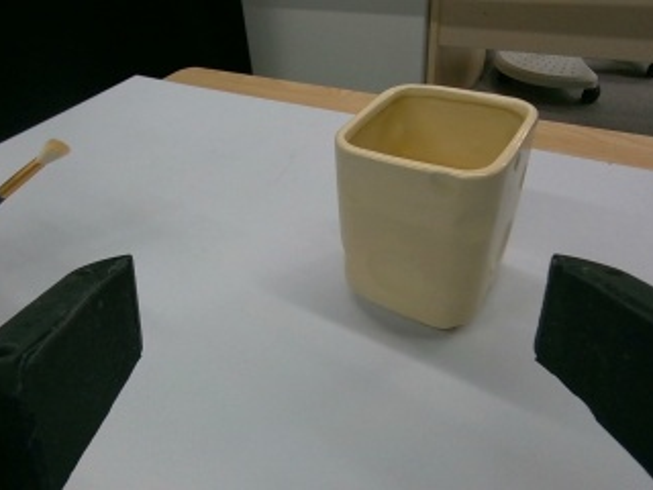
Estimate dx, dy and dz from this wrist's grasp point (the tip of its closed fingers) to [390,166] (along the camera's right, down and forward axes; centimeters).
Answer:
(2.7, -4.1, 8.6)

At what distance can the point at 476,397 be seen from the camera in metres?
0.227

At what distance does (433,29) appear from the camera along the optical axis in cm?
138.4

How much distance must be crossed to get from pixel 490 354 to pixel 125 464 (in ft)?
0.644

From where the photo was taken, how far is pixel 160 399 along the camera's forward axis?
0.237 m

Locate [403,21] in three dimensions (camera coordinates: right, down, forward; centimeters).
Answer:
(23.7, -70.0, 140.1)

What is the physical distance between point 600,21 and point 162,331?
1371mm

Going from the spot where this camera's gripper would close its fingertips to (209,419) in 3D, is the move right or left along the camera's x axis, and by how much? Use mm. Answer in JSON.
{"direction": "left", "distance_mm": 62}

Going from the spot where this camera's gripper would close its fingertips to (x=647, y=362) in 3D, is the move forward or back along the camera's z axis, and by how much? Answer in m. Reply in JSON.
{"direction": "back", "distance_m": 0.038}

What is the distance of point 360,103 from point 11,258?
0.395 metres

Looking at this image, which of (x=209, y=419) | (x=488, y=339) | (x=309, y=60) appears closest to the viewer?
(x=209, y=419)

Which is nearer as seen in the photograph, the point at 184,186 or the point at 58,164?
the point at 184,186

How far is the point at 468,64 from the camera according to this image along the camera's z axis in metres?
1.728

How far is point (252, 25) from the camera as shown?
1.665 meters

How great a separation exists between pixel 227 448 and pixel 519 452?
0.136m

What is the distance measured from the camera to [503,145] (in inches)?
9.61

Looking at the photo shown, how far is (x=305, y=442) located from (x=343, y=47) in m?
1.545

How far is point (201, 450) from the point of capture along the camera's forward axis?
0.702ft

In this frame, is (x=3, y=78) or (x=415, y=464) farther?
(x=3, y=78)

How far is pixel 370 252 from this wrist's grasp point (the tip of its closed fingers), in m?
0.128

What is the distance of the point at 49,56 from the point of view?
1252 millimetres

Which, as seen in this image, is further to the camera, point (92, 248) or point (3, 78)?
point (3, 78)

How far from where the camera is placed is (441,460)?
20.5cm

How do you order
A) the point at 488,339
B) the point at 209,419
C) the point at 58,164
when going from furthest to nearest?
the point at 58,164
the point at 488,339
the point at 209,419

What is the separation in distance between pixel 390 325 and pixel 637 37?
130.2 cm

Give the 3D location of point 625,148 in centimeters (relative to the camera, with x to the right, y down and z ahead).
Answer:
(26.8, -8.7, 41.5)

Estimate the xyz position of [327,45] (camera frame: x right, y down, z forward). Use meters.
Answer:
(0.001, -0.704, 1.568)
